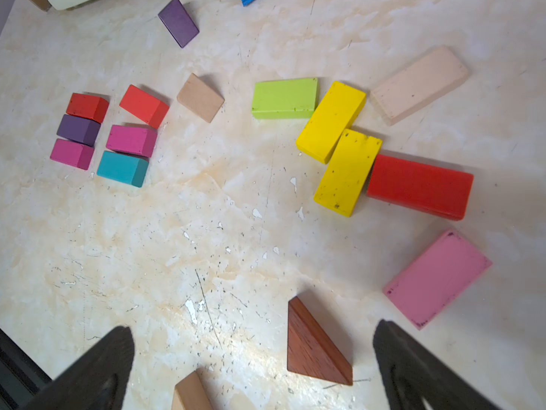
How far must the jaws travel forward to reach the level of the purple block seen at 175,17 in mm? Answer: 290 mm
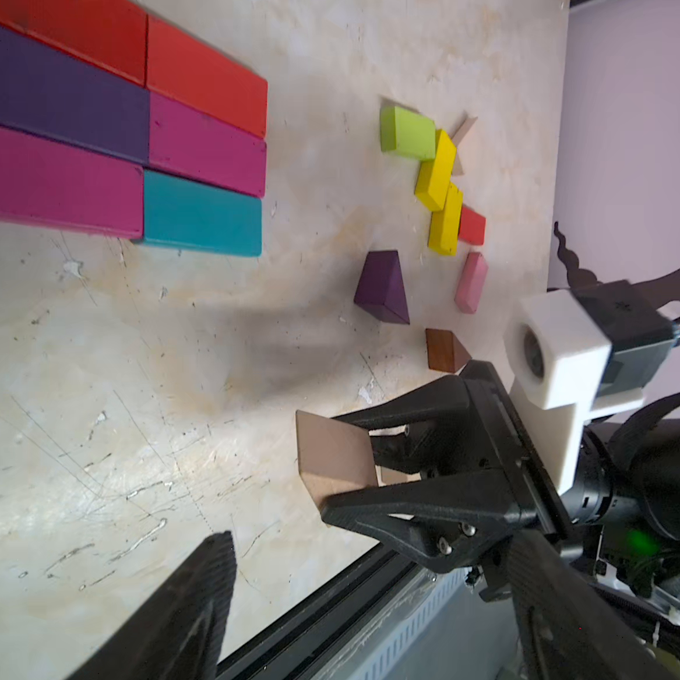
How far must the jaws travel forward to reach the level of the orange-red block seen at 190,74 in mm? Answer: 148 mm
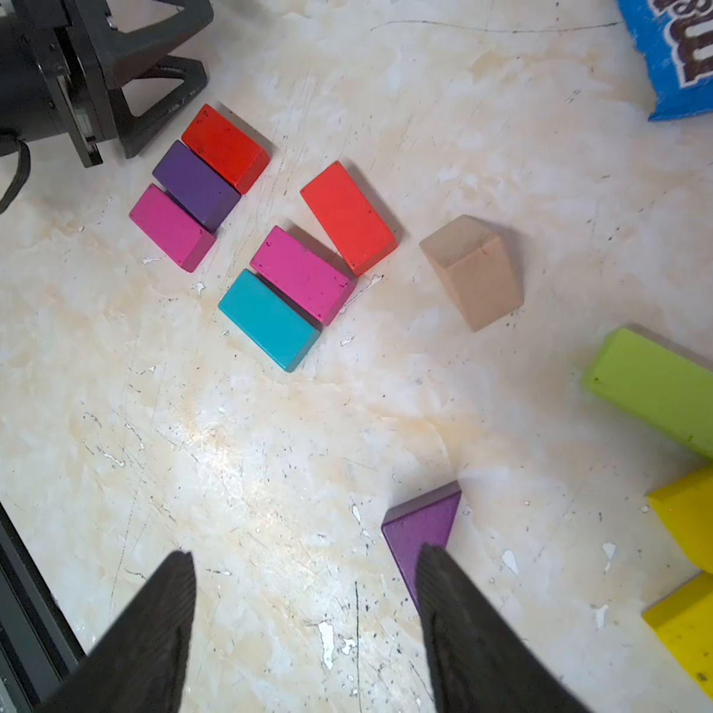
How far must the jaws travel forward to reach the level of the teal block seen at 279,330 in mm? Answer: 152 mm
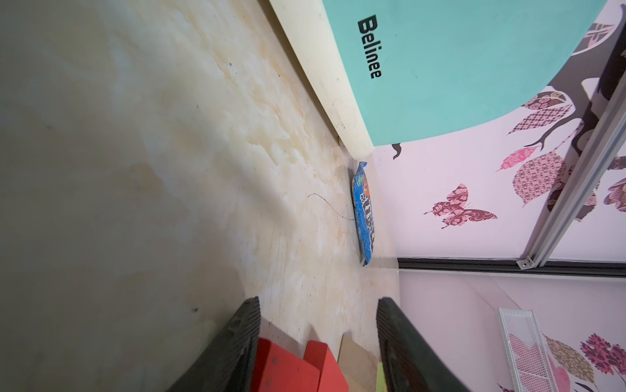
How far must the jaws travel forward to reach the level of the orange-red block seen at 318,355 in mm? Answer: 18 mm
